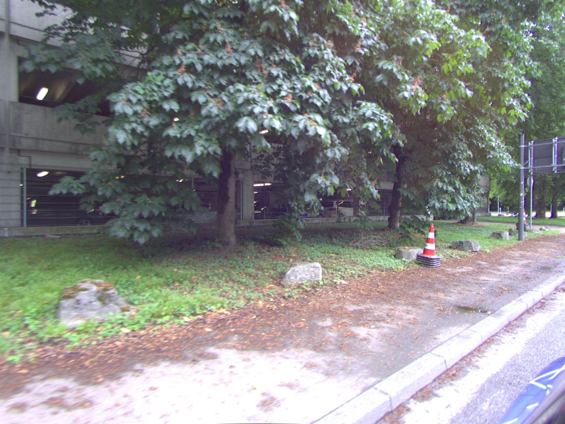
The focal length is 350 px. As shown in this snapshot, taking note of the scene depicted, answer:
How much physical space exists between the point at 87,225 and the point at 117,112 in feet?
22.9

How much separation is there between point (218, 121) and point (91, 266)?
10.3ft

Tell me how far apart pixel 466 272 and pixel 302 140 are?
5.18 metres

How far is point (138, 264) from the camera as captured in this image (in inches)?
228

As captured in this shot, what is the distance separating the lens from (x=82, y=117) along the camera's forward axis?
5.53 m

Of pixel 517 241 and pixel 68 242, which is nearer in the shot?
pixel 68 242

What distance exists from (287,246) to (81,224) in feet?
20.0

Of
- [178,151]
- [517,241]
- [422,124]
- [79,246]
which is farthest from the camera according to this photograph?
[517,241]

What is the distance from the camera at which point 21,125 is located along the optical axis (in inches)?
345

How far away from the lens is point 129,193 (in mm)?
5352

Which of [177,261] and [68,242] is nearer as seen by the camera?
[177,261]

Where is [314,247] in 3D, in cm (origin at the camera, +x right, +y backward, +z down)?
(78, -884, 86)

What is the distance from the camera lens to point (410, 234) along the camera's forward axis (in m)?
12.9

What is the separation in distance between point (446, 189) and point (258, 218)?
282 inches

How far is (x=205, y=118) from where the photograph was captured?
14.5 feet

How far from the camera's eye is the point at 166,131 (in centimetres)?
431

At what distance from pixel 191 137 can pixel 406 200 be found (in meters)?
8.18

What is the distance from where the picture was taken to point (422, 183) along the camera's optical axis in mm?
10268

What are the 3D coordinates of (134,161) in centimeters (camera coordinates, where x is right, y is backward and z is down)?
(-232, -535, -76)

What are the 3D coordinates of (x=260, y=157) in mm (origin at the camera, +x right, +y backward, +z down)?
(-693, -10588, -1583)

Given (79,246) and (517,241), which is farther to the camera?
(517,241)

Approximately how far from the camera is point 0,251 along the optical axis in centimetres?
621

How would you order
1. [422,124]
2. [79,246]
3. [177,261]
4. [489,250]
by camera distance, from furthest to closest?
[422,124], [489,250], [79,246], [177,261]
